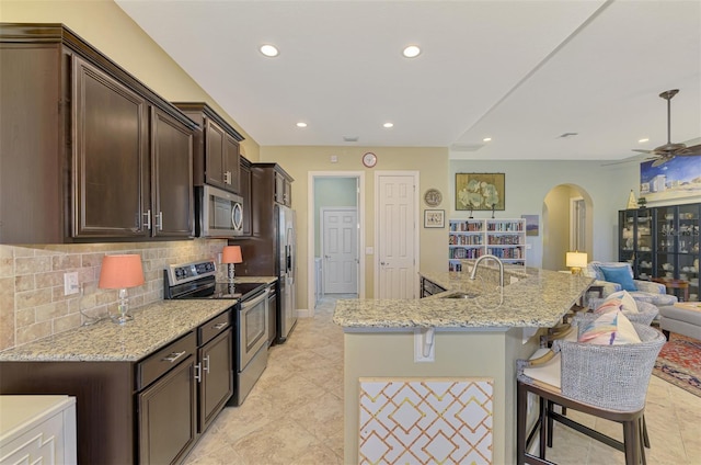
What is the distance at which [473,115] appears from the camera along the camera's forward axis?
3754 mm

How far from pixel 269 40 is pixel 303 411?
113 inches

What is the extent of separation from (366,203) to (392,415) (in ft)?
12.8

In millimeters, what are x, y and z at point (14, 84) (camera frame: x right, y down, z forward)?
(-1422, -624, 1288)

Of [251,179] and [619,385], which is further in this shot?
[251,179]

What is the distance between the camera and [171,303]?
2293 millimetres

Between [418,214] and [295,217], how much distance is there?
80.7 inches

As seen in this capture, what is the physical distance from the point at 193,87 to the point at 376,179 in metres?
2.97

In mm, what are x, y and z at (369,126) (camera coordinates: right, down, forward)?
(262, -1445, 4156)

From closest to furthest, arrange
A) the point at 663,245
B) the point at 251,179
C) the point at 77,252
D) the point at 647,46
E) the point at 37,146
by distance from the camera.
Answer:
the point at 37,146, the point at 77,252, the point at 647,46, the point at 251,179, the point at 663,245

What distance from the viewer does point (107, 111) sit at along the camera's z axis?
152cm

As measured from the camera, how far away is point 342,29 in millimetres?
2152

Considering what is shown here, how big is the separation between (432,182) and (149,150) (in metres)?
4.21

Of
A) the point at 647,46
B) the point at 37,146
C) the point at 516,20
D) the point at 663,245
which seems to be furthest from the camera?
the point at 663,245

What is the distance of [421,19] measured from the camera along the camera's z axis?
81.0 inches

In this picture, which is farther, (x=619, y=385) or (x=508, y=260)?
(x=508, y=260)

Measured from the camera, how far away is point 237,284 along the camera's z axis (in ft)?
10.2

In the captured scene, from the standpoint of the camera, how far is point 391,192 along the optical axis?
202 inches

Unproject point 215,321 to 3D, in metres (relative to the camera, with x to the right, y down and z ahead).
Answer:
(-0.94, 0.62, 2.11)

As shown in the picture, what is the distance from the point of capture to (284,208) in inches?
155

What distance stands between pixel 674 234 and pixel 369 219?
529 centimetres

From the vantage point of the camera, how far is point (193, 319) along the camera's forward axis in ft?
6.16

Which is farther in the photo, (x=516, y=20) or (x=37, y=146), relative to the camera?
(x=516, y=20)
